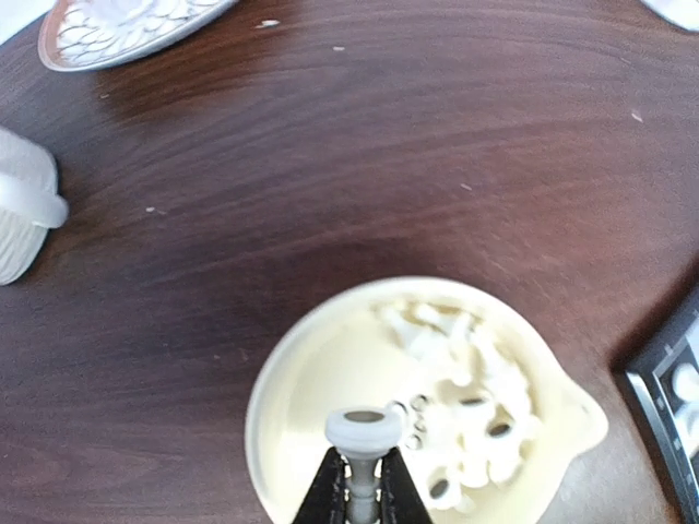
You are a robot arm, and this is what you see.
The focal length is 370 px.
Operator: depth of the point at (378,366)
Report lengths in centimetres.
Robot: About 15.4 centimetres
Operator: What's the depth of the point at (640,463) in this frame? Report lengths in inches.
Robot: About 5.9 inches
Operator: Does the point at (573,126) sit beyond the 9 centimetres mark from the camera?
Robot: Yes
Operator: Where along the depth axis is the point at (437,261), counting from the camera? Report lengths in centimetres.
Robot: About 17.2 centimetres
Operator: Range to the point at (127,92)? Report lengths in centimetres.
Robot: About 19.7 centimetres
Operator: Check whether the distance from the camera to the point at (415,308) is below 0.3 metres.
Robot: Yes
